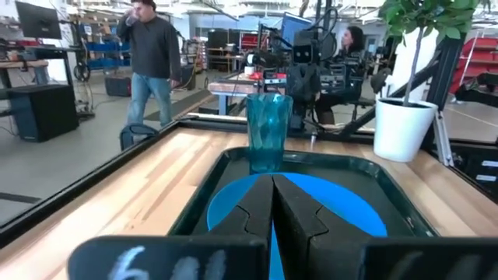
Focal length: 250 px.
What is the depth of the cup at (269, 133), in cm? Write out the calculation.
Real size ~ 8.0 cm
Edges: (247, 133), (286, 133)
Size in pixels = 286 - 247 = 39 px
Depth = focal length * real size / size in pixels = 250 * 8.0 / 39 = 51.3 cm
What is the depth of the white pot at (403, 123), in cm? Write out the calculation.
Real size ~ 13.4 cm
Edges: (400, 161), (406, 107)
Size in pixels = sqrt((406 - 400)**2 + (161 - 107)**2) = 54 px
Depth = focal length * real size / size in pixels = 250 * 13.4 / 54 = 62.0 cm
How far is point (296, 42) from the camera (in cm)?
57.2
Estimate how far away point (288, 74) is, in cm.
55.4
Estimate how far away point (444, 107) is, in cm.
66.7
